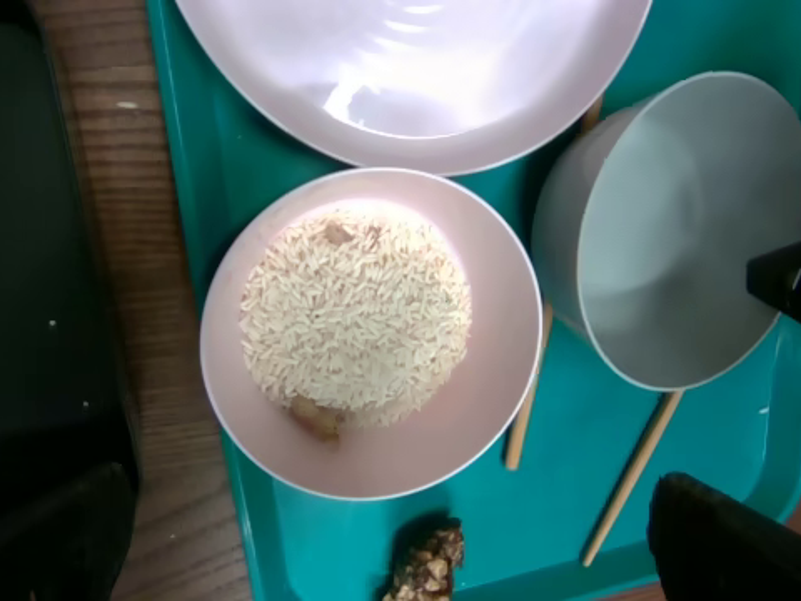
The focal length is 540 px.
After going 4cm forward, am I still short of the bowl @ 394,459? Yes or no?
yes

